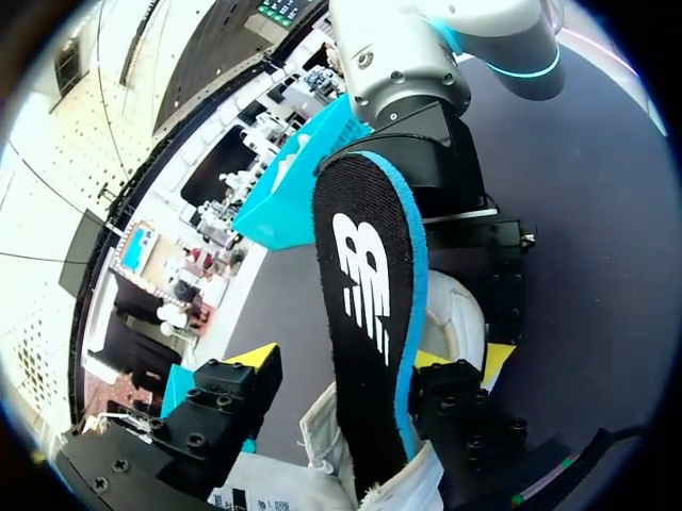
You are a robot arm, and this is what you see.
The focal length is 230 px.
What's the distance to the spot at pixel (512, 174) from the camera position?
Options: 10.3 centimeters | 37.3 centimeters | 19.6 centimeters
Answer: 19.6 centimeters
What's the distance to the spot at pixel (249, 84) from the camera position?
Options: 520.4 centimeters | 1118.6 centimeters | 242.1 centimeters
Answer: 520.4 centimeters
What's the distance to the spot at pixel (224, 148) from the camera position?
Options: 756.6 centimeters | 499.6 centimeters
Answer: 499.6 centimeters
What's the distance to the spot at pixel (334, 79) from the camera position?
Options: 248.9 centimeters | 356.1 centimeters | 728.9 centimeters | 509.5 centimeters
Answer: 509.5 centimeters
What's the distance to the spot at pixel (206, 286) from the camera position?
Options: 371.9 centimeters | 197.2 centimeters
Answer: 371.9 centimeters
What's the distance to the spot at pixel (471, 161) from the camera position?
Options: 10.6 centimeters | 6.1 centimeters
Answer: 10.6 centimeters
